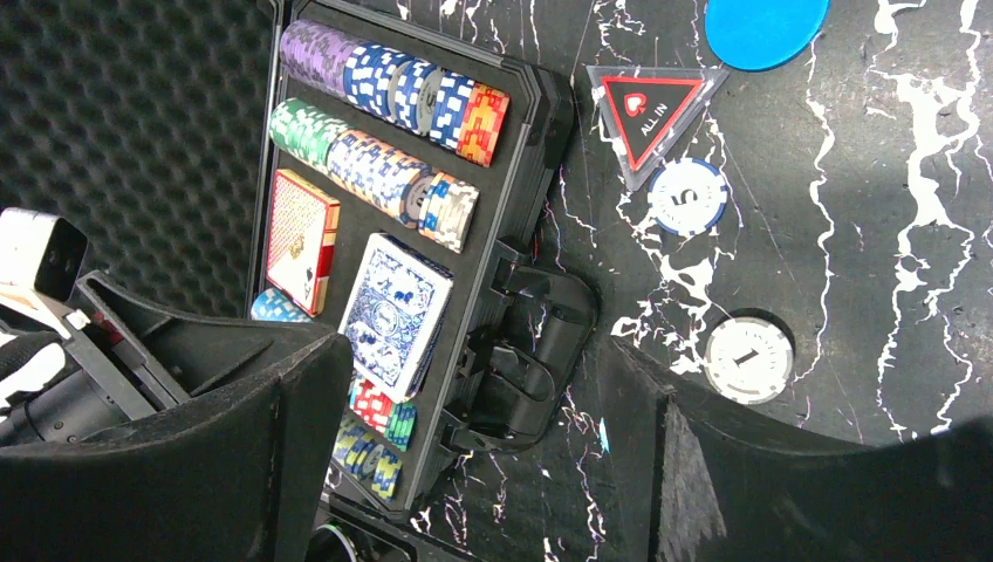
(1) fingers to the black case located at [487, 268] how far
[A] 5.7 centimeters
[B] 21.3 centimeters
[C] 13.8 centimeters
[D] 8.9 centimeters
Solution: [C]
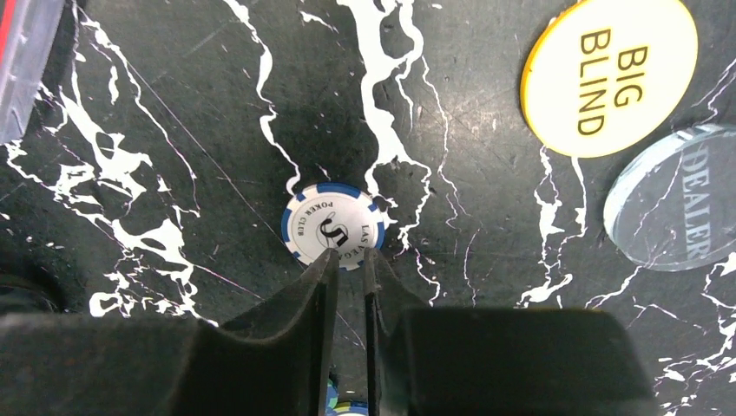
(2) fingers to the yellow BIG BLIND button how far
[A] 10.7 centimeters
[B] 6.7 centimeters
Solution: [A]
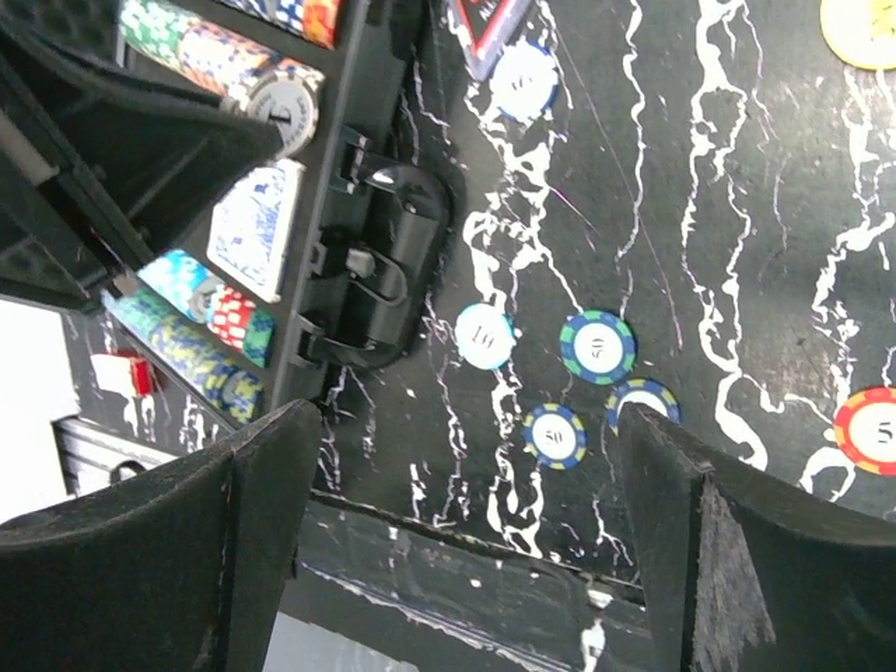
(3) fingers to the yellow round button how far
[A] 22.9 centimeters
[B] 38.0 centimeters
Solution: [A]
